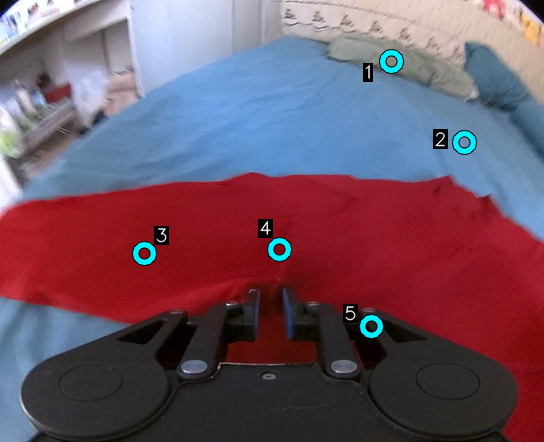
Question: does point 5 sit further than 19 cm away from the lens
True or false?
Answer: False.

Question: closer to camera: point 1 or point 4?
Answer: Point 4.

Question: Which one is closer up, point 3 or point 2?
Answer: Point 3.

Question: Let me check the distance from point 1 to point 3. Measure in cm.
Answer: 104.2 cm.

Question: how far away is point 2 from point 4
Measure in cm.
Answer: 49.7 cm.

